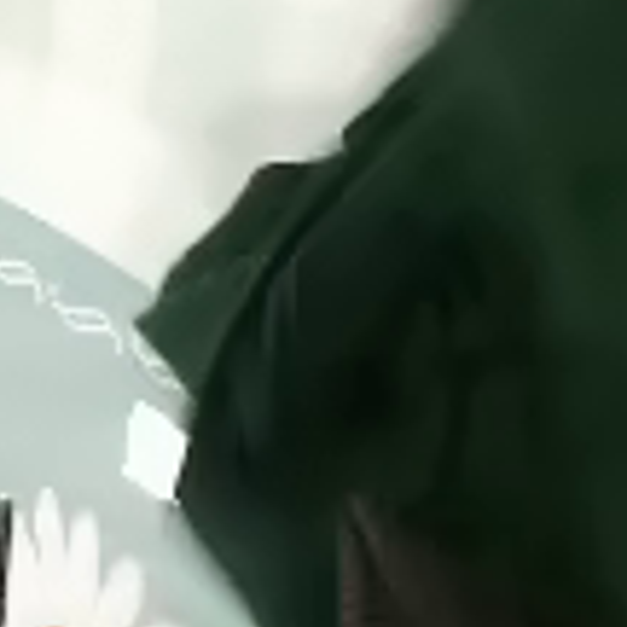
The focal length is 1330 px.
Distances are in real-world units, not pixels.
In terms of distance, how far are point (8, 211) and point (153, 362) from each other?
0.077 metres

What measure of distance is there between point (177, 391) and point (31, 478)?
82 mm

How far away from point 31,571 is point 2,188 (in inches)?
4.75

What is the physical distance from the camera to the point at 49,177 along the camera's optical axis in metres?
0.374

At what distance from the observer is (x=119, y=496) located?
1.229ft

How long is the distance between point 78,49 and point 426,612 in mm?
236

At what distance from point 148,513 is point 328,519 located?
0.245ft

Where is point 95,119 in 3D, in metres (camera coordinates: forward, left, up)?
(0.354, 0.059, 0.053)

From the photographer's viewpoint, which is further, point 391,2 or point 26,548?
point 26,548

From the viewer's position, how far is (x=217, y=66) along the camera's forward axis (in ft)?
1.038

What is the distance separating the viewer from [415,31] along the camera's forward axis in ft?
0.895

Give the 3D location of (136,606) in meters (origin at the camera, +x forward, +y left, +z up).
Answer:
(0.377, 0.050, -0.083)

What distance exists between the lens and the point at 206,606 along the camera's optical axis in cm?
35.5

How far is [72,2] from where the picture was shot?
35.3cm

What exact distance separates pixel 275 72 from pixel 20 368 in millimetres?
146

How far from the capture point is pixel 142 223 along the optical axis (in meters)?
0.347

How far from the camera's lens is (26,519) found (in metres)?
0.411

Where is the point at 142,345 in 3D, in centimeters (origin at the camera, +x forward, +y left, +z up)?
(35.5, 4.6, -0.9)

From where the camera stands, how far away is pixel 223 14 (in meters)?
0.312

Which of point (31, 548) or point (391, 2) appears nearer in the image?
point (391, 2)
